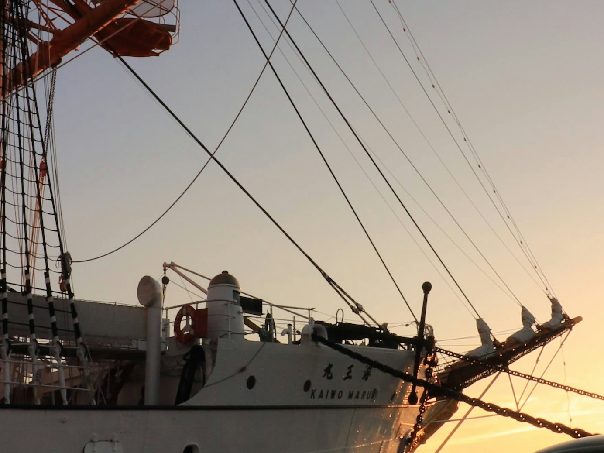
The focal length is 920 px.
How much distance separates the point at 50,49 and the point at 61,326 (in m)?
7.75

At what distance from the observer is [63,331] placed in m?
16.2

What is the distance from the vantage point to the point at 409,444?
19823mm

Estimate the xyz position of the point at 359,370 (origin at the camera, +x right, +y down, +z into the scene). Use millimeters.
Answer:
(1078, 2650, 17054)

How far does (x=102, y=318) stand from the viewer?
16957 millimetres

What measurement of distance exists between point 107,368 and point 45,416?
6210 millimetres

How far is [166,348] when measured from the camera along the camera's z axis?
54.6 feet

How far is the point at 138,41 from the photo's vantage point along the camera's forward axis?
23460 mm

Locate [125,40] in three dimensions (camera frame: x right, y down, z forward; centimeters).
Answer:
(-445, -472, 2335)

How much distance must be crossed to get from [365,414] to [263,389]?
2798 mm

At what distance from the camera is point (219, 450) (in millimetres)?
13771

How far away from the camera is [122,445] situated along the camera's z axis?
1257 cm

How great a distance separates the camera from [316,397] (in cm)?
1613

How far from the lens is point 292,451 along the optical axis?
15.1 meters

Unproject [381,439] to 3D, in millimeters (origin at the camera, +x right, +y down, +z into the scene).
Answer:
(1584, 4181, 18164)
